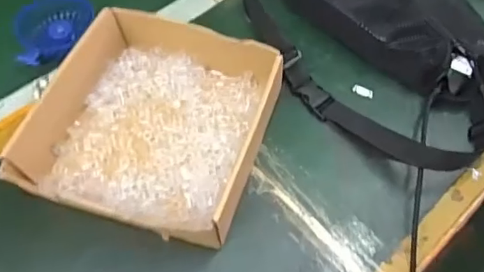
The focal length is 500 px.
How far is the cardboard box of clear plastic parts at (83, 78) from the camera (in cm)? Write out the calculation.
Opposite edges: (30, 110), (247, 184)
Real size ≈ 24.2 cm
Size in pixels = sqrt((247 - 30)^2 + (184 - 110)^2) = 229 px
Depth = focal length * real size / size in pixels = 500 * 24.2 / 229 = 52.8 cm
